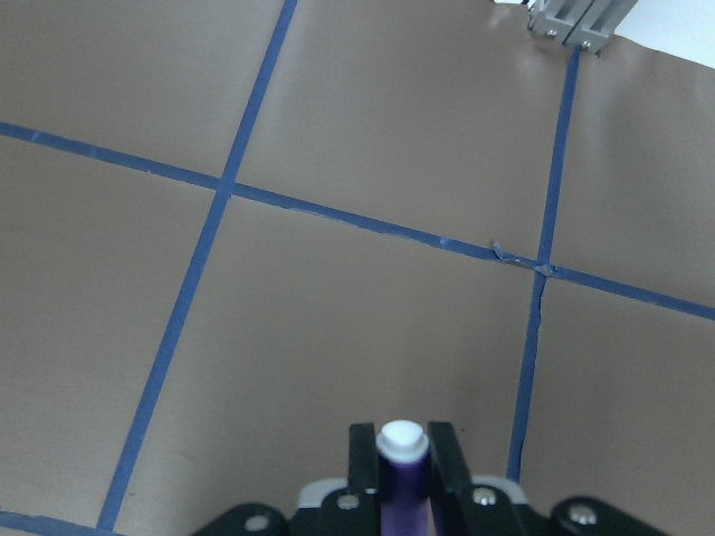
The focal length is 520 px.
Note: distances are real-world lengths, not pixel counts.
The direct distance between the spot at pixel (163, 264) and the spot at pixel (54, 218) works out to 0.082 meters.
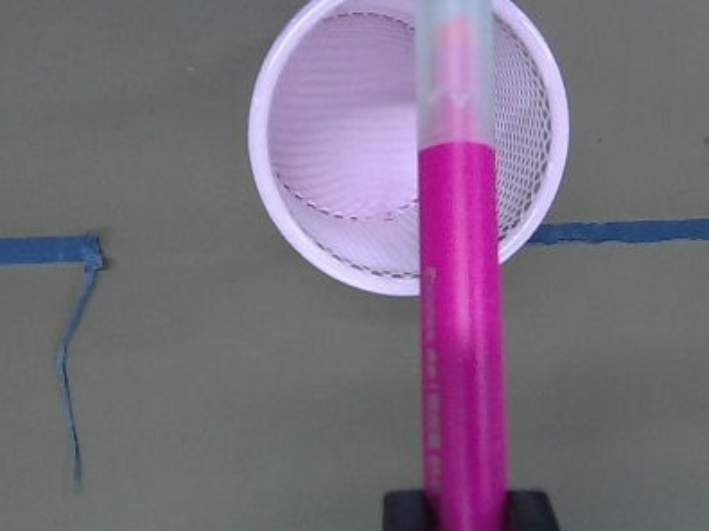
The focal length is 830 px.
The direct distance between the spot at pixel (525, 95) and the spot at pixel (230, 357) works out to 0.161 meters.
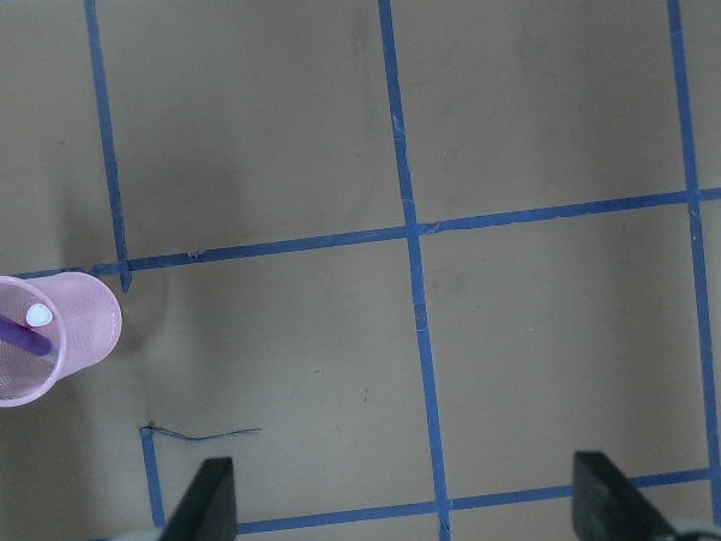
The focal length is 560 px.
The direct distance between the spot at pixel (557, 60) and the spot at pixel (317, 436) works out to 0.377 meters.
